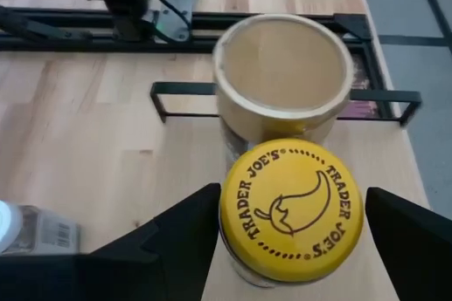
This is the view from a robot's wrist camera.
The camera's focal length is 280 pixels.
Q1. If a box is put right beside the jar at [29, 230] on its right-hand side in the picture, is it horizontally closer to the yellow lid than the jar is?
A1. Yes.

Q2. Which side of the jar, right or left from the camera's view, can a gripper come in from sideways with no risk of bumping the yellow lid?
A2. Left.

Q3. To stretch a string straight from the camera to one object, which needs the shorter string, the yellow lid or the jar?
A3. The yellow lid.

